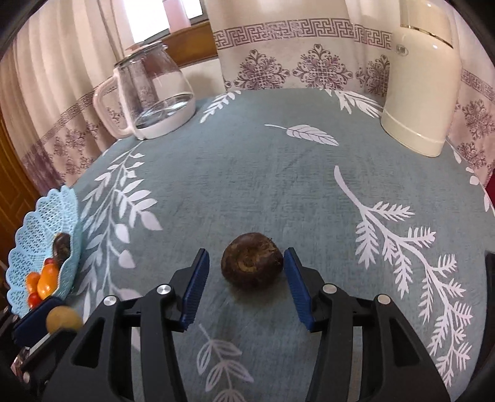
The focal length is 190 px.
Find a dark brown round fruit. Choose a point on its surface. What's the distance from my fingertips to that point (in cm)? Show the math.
Where the fingertips would meet: pixel (247, 256), depth ~ 12.9 cm
Dark brown round fruit: pixel (251, 260), depth ~ 12.2 cm
Forward = object depth - fingertip depth = 12.2 - 12.9 = -0.7 cm
Right of the fingertips ~ 0.3 cm
Down from the fingertips ~ 0.1 cm
Distance = sqrt(forward**2 + right**2 + down**2) = sqrt((-0.7)**2 + 0.3**2 + 0.1**2) = 0.8 cm
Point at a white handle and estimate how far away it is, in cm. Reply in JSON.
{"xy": [100, 91], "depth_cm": 22.8}
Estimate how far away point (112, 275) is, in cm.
15.2
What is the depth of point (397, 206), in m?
0.14
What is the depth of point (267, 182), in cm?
19.2
